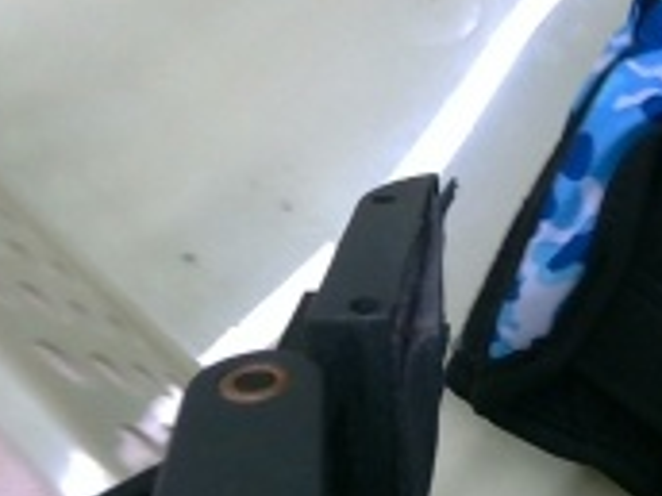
Operator: what is distance of pixel 610,413 to the camera
Robot: About 143 millimetres.
Operator: the depth at pixel 379,136?
Robot: About 187 millimetres from the camera.
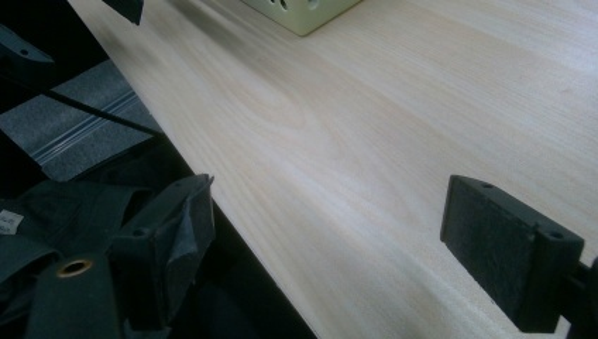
Operator: what is distance of pixel 244,115 to the camera
Robot: About 189 millimetres.
Operator: the depth at pixel 343,69?
Robot: About 195 millimetres from the camera.
